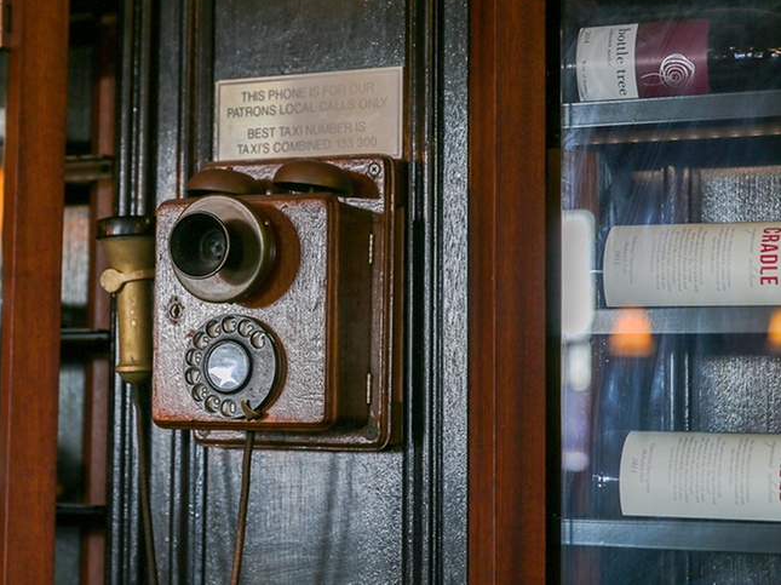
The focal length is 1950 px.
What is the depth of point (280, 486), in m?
1.893
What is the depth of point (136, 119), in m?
1.989
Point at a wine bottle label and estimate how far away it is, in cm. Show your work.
Pixel: (642, 61)
Opposite edges: (576, 67), (706, 55)
Apparent size = √((706 − 576)² + (67 − 55)²) = 131 px
Physical size ≈ 11.5 cm
Depth = focal length × physical size / apparent size = 1950 × 11.5 / 131 = 171.2 cm
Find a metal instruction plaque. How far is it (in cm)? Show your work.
Pixel: (309, 115)
Opposite edges: (214, 122), (401, 108)
Apparent size = √((401 − 214)² + (122 − 108)²) = 188 px
Physical size ≈ 18.3 cm
Depth = focal length × physical size / apparent size = 1950 × 18.3 / 188 = 189.8 cm
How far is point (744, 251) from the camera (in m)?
1.669
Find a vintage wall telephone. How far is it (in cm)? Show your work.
Pixel: (282, 304)
Opposite edges: (260, 445), (302, 161)
Apparent size = √((302 − 260)² + (445 − 161)²) = 287 px
Physical size ≈ 25.9 cm
Depth = focal length × physical size / apparent size = 1950 × 25.9 / 287 = 176.0 cm
